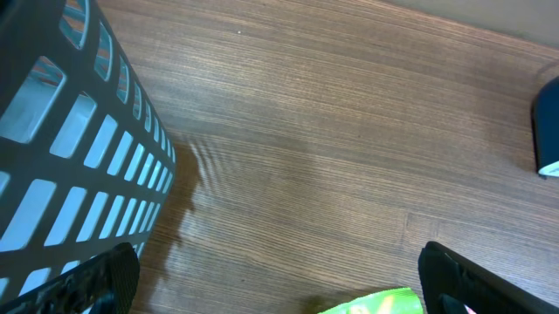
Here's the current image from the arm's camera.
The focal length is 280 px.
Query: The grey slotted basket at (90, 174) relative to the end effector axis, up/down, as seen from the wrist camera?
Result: 0.2 cm up.
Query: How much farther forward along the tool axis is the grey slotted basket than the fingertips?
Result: Around 5.4 cm.
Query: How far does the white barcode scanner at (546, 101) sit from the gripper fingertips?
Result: Around 41.9 cm.
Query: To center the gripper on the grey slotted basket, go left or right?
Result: Left.
